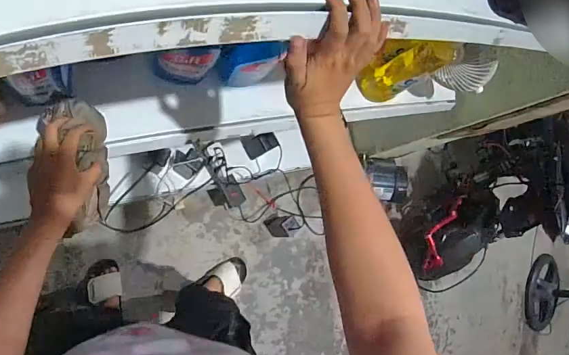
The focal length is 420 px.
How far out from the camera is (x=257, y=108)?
27.50 inches

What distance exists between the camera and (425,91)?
35.29 inches

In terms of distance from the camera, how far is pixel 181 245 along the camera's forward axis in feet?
4.086

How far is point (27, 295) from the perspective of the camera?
0.339m

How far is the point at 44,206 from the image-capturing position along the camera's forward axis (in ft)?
1.271

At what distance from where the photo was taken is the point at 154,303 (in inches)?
46.54

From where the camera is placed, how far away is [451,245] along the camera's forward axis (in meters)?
1.234

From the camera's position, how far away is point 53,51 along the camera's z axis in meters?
0.248
